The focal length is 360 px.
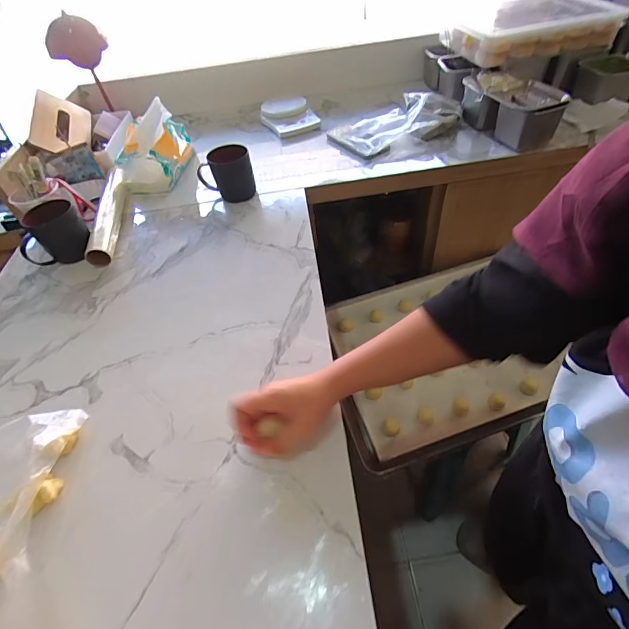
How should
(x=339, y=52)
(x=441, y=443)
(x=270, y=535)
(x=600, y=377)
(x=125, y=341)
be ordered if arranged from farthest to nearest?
(x=339, y=52) → (x=441, y=443) → (x=125, y=341) → (x=270, y=535) → (x=600, y=377)

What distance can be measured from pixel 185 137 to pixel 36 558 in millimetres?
828

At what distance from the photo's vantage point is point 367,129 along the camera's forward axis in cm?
83.3

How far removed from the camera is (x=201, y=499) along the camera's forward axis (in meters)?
0.41

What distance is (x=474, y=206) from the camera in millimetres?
810

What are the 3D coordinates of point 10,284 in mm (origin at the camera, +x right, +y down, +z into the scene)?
(-554, -56, 680)

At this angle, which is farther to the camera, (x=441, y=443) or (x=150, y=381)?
(x=441, y=443)

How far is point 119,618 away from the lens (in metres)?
0.36

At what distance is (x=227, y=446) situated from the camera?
1.462 ft

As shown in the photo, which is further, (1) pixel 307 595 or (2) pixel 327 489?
(2) pixel 327 489

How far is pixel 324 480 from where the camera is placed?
0.41 metres

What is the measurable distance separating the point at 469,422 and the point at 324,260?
1.855 feet

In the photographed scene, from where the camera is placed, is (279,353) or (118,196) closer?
(279,353)

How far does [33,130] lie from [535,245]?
3.658ft

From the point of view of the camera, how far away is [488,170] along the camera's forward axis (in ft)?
2.51

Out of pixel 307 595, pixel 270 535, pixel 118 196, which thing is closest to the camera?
pixel 307 595

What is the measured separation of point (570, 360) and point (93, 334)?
2.022 ft

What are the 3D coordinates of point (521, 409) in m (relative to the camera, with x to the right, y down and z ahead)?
(0.403, 0.184, 0.703)

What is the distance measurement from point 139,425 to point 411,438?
1.613 feet

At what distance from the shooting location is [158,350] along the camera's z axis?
0.54 meters

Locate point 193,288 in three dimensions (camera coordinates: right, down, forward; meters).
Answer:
(-0.203, -0.045, 0.619)

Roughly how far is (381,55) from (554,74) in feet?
1.39

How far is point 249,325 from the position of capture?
557 millimetres
